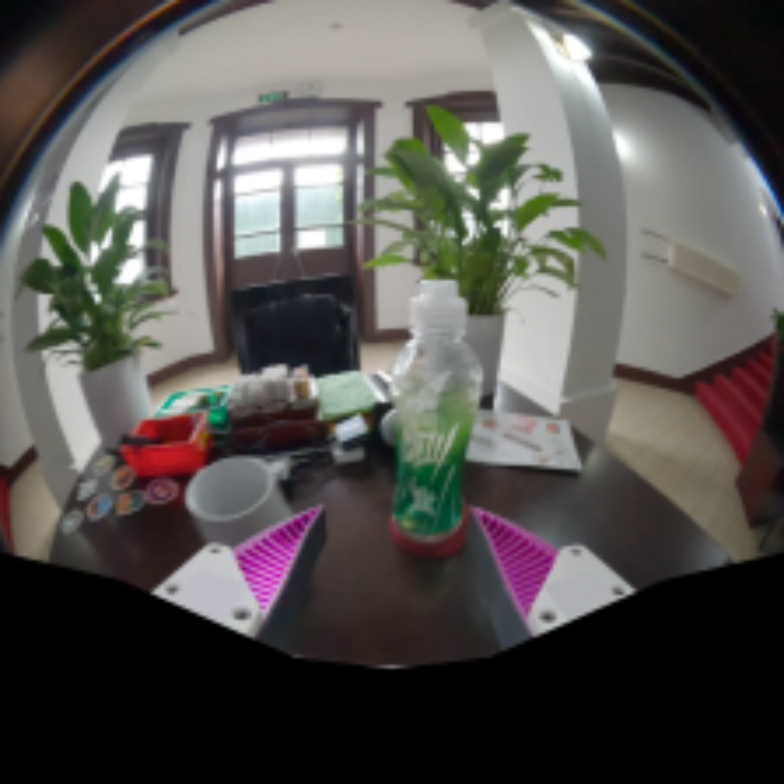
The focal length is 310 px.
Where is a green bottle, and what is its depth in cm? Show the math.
Location: (435, 379)
Opposite edges: (397, 413), (474, 413)
Apparent size = 474 − 397 = 77 px
Actual size ≈ 5.4 cm
Depth = focal length × actual size ÷ apparent size = 310 × 5.4 ÷ 77 = 21.7 cm
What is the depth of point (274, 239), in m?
3.06
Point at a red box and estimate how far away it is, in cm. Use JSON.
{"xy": [159, 460], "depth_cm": 32.4}
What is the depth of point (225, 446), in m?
0.41
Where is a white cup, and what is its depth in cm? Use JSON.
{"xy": [232, 498], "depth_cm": 25.6}
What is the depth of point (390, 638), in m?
0.18
